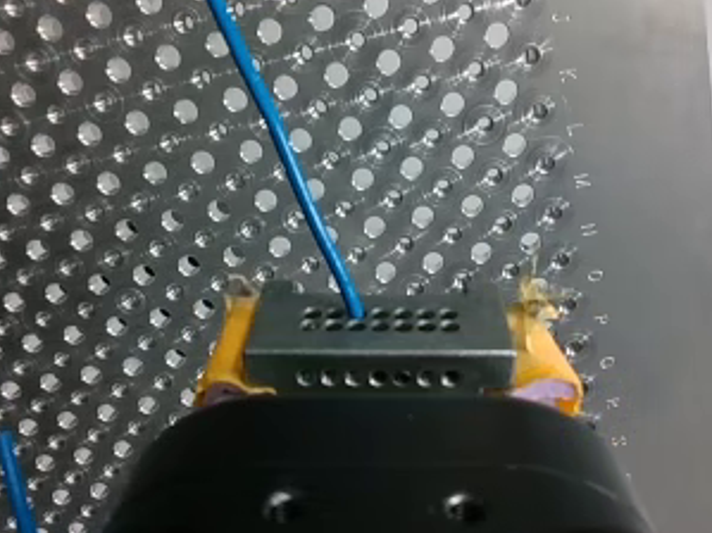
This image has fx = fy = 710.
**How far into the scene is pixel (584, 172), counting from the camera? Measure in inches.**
Around 10.8 in

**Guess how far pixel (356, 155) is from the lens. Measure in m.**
Around 0.280 m

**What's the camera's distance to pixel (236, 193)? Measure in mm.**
Around 290 mm

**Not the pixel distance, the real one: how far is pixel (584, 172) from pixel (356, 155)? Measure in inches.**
Around 3.5 in

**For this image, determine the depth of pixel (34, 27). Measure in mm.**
Around 274 mm

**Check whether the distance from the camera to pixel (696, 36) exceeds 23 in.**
No

